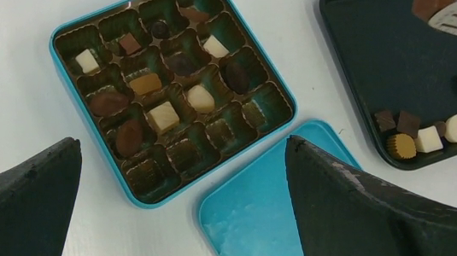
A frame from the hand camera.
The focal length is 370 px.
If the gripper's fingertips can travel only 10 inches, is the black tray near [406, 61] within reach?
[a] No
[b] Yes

a

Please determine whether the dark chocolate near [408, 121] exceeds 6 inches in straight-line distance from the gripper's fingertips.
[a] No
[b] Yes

b

